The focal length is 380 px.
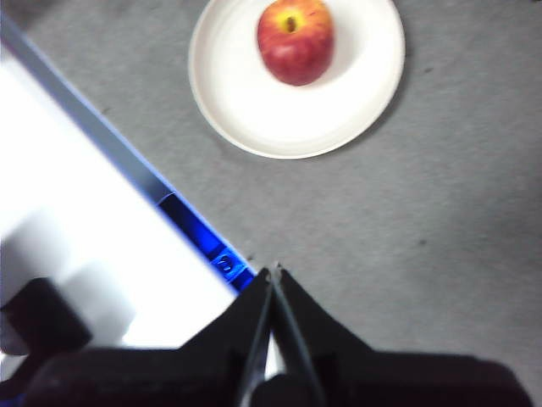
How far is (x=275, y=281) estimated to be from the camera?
0.116m

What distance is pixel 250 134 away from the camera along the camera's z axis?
373 mm

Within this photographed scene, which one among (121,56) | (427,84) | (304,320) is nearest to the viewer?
(304,320)

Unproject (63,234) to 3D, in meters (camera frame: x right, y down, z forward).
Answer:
(-0.216, 0.033, 0.388)

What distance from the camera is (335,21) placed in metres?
0.382

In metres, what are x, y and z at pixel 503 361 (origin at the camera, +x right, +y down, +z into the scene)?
(0.197, 0.139, 0.335)

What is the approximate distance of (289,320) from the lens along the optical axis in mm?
94

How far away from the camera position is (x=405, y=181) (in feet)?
1.183

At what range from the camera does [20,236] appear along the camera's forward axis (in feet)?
1.287

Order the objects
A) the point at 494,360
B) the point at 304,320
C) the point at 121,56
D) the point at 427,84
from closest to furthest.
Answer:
the point at 304,320 < the point at 494,360 < the point at 427,84 < the point at 121,56

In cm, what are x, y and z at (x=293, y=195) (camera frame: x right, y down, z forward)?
(1.5, -0.7, 37.2)

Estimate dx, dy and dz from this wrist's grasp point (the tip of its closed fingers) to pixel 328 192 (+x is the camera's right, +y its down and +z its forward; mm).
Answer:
(49, -36, 234)

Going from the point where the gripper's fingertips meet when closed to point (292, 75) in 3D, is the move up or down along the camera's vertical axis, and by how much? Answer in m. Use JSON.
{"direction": "up", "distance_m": 0.138}

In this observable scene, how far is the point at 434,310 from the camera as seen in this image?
0.345 metres

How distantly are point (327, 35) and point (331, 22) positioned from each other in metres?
0.013

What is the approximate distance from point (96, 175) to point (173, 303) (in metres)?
0.153

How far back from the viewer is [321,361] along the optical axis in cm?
6.9

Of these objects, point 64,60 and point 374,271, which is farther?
point 64,60

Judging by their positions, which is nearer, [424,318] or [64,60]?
[424,318]

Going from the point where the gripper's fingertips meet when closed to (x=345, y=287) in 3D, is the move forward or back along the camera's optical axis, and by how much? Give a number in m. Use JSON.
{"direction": "forward", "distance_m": 0.223}

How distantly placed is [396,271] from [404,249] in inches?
0.85

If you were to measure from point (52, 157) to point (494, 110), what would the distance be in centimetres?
43.9

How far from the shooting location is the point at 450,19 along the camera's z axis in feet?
1.218

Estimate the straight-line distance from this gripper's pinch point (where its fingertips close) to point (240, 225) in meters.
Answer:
0.242

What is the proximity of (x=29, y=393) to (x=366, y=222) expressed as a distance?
33.0cm

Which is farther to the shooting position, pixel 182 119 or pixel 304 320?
pixel 182 119

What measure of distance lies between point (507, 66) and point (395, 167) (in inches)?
5.52
